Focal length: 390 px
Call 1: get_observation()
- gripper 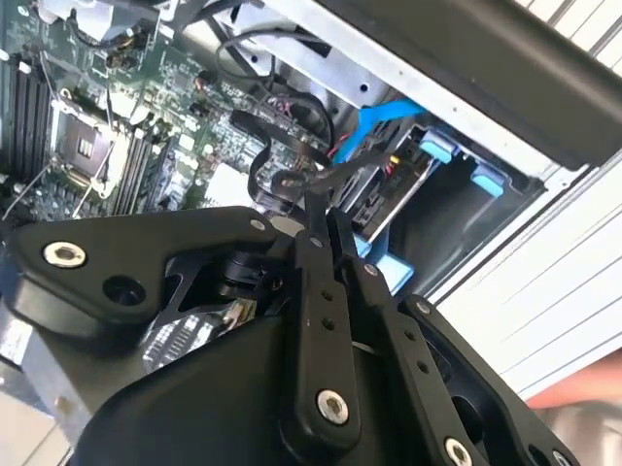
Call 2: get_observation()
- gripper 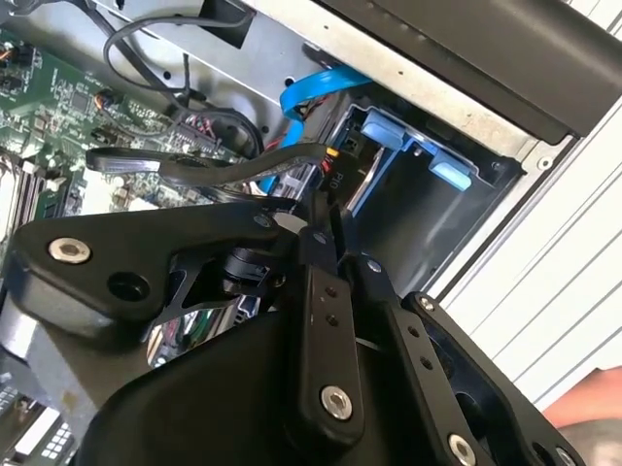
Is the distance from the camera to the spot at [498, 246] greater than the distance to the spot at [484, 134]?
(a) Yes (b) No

(a)

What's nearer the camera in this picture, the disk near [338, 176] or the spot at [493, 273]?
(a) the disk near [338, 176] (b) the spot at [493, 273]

(a)

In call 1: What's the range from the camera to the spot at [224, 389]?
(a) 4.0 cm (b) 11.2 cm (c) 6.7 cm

(c)

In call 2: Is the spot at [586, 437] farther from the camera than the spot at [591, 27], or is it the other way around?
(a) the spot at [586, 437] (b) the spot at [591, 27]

(a)

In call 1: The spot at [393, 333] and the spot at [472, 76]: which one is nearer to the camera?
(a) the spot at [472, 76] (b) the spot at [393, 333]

(b)

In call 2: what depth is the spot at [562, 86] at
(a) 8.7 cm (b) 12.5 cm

(b)

